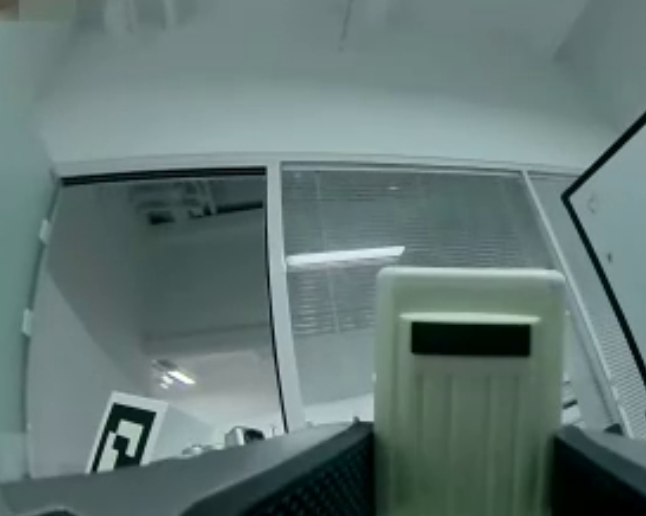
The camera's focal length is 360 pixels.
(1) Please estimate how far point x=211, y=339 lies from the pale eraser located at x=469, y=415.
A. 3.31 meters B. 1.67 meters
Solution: A
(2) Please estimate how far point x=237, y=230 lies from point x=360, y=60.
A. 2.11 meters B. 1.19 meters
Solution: A
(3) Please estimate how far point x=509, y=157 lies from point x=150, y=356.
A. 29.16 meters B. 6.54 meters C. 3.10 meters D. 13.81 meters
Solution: C
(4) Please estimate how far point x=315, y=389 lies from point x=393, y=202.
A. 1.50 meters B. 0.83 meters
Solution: B
